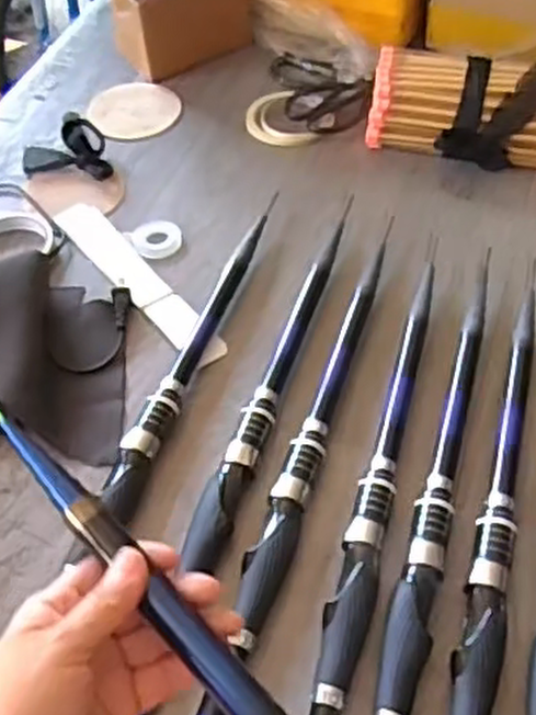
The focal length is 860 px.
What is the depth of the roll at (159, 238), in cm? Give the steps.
Edge pixels: (130, 239), (183, 239)
Real span ~ 5.2 cm
Span in pixels = 183 - 130 = 53 px
Distance from the camera = focal length * real span / span in pixels = 860 * 5.2 / 53 = 84.4 cm
